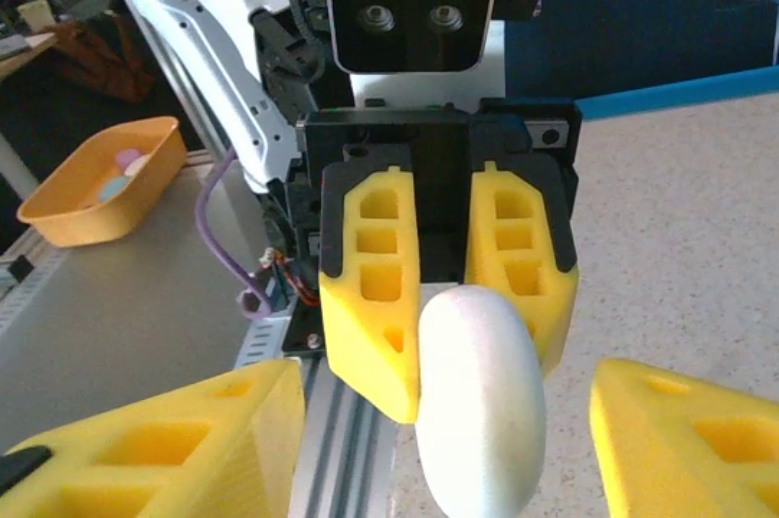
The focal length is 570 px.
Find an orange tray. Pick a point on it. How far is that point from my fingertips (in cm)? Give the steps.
Where the fingertips would meet: at (445, 387), depth ~ 9.3 cm
Orange tray: at (52, 209), depth ~ 82.1 cm
Ahead = object depth - fingertip depth = 82.1 - 9.3 = 72.8 cm
Right of the fingertips ~ -56.7 cm
Down from the fingertips ~ 1.1 cm
Total distance = sqrt(ahead**2 + right**2 + down**2) = sqrt(72.8**2 + (-56.7)**2 + 1.1**2) = 92.3 cm
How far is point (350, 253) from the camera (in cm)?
14.4
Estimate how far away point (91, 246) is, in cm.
77.8
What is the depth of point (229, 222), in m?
0.749
